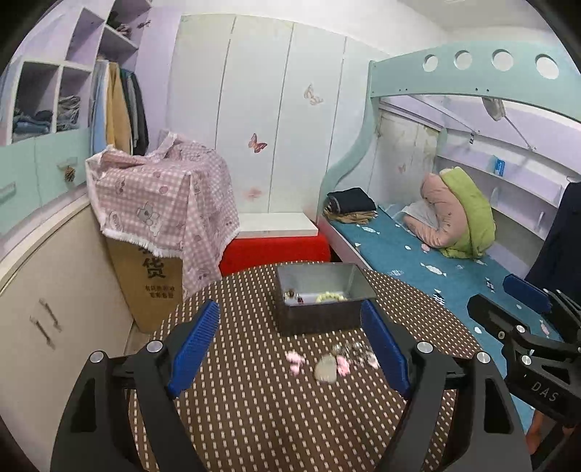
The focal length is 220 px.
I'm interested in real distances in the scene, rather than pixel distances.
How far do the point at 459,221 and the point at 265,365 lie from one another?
4.801ft

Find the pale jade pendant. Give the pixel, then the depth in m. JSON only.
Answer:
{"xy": [325, 368], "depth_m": 0.262}

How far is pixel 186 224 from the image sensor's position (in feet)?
2.39

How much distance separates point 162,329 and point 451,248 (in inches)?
62.41

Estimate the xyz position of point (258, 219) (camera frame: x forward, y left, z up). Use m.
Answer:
(1.522, 0.228, 0.167)

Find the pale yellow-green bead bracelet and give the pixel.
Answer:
[330,297]

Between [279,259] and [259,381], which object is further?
[279,259]

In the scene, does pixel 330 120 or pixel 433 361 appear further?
pixel 330 120

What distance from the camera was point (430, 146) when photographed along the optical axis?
169.4 centimetres

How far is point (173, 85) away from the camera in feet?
3.38

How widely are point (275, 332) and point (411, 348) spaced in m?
0.28

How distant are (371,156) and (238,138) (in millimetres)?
1029

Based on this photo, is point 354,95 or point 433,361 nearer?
point 433,361

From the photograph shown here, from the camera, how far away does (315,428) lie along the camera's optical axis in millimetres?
191

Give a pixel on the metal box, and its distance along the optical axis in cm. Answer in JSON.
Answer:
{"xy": [320, 320], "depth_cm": 31.1}

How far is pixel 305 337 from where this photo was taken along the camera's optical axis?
320 mm

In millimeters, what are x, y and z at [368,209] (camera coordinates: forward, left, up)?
(1520, -546, 240)

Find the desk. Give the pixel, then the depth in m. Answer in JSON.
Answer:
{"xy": [254, 417], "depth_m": 0.199}

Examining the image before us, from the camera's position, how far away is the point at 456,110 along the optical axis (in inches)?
55.23

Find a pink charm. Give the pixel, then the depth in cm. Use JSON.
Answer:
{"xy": [295, 359], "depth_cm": 27.8}

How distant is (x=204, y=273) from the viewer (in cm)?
83.8

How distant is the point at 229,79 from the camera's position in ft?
3.71
